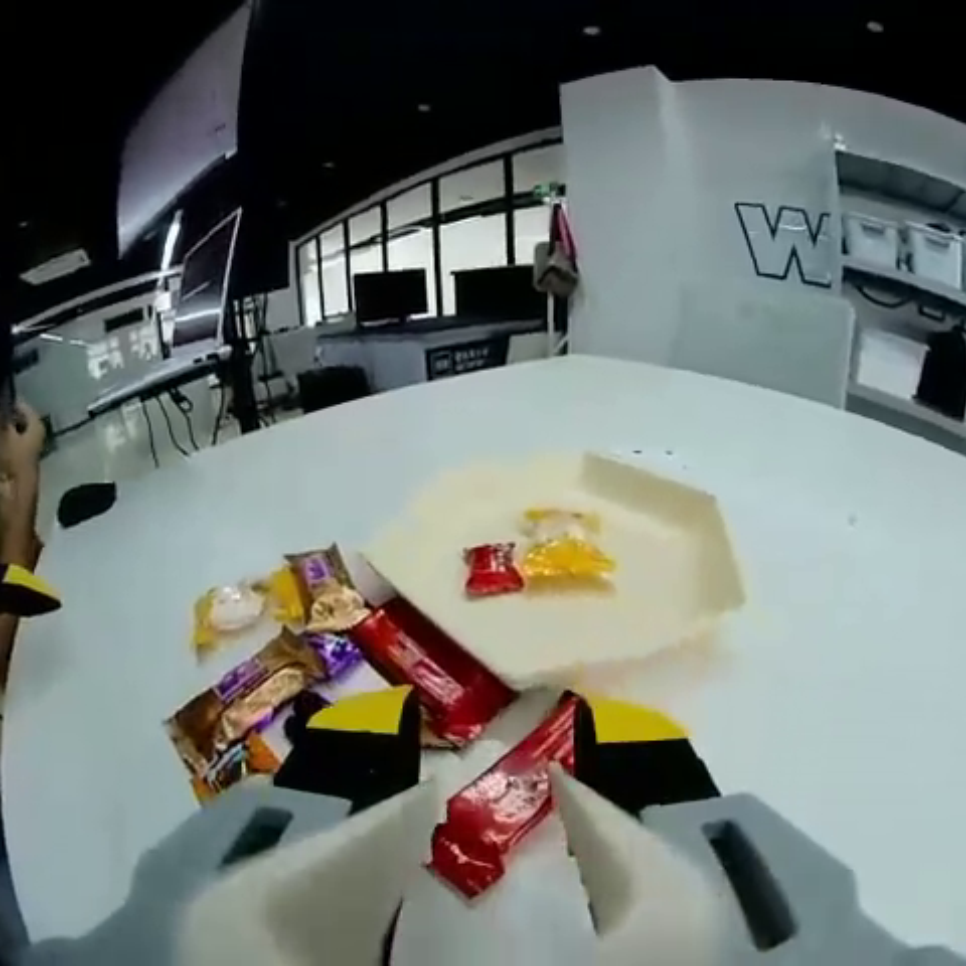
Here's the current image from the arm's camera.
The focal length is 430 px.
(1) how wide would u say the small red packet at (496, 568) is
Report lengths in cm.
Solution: 3 cm.
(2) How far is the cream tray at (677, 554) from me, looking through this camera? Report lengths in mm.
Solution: 249 mm.
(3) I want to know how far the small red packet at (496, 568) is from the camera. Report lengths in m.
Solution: 0.23 m.
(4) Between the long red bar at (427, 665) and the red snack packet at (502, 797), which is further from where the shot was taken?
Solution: The long red bar.
